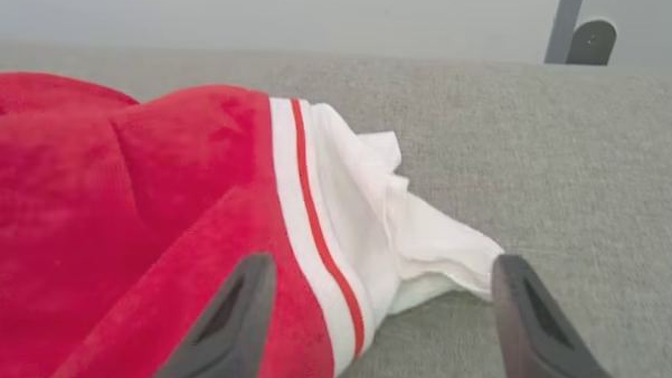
Camera-to-spot at column 420, row 241 range? A rough figure will do. Answer in a sentence.

The depth of the spot at column 420, row 241 is 19 cm.

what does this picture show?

a gripper's two fingers in front of a crumpled red and white piece of fabric on a grey surface.

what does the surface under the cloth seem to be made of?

grey woven fabric

distance from the spot at column 420, row 241 to the spot at pixel column 323, row 281? A rough figure will do. Answer in a sentence.

Going straight from the spot at column 420, row 241 to the spot at pixel column 323, row 281 covers 4 cm.

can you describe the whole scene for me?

a soft red piece of fabric with a striped band and some white cloth at its end is lying on a grey textured surface. two dark, blurry gripper fingers reach in from the bottom of the view. behind the surface there's a pale background with a dark grey piece at the top right.

